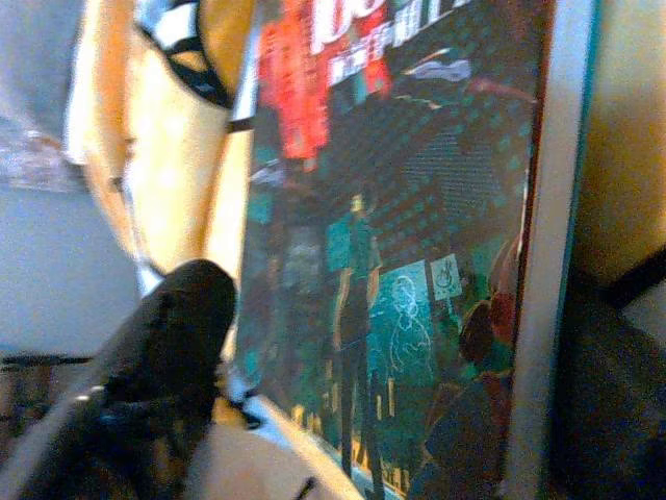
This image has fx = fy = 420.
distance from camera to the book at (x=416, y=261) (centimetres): 8.8
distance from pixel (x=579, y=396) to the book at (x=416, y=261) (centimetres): 3.7
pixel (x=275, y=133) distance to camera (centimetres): 15.4
